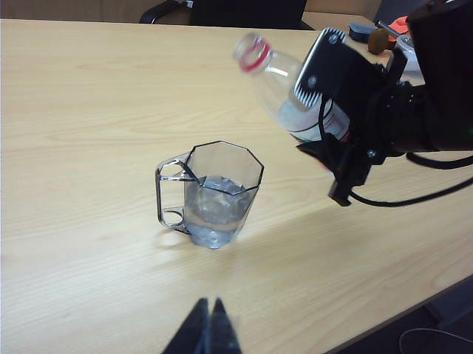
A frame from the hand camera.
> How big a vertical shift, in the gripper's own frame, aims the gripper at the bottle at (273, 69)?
up 16 mm
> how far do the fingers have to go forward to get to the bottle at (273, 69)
257 mm
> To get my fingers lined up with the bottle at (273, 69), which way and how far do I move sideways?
right 35 mm
